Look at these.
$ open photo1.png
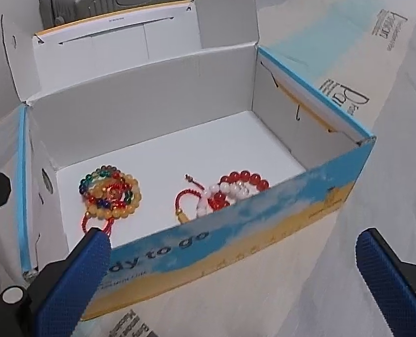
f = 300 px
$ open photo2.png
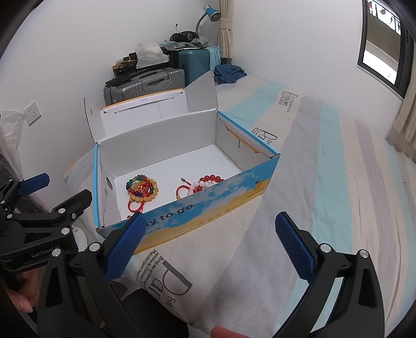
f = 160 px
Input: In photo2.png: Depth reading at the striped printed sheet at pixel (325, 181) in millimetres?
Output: 427
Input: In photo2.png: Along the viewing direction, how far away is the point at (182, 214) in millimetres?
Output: 243
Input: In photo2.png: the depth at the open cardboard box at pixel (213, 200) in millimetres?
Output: 264
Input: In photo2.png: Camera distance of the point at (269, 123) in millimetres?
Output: 660
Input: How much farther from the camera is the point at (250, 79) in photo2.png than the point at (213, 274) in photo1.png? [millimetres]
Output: 715
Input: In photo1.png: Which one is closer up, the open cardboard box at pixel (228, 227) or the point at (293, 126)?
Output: open cardboard box at pixel (228, 227)
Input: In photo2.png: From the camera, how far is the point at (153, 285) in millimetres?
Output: 225
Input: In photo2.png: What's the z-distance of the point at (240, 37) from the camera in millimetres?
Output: 921
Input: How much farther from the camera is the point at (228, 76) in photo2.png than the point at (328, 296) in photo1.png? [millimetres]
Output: 722
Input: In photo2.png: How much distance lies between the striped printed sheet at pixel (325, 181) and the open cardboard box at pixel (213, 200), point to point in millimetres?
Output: 398
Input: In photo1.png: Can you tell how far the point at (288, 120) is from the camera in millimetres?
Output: 410
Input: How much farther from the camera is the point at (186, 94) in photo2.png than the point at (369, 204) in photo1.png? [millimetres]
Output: 225
